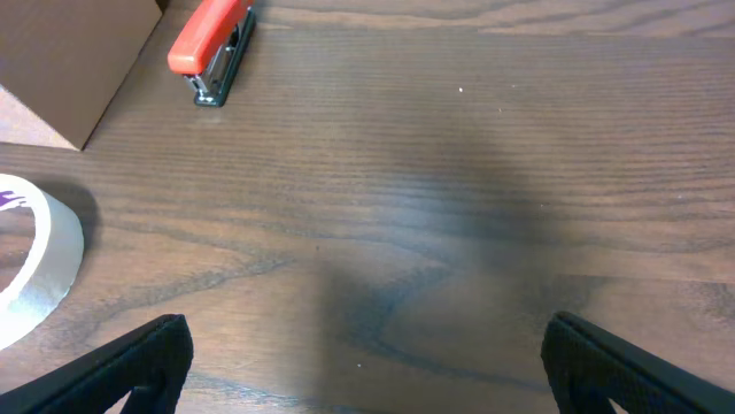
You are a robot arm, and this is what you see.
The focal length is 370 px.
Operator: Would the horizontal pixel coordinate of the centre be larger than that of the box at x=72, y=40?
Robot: yes
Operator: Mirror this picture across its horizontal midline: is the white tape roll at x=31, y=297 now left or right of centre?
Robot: left
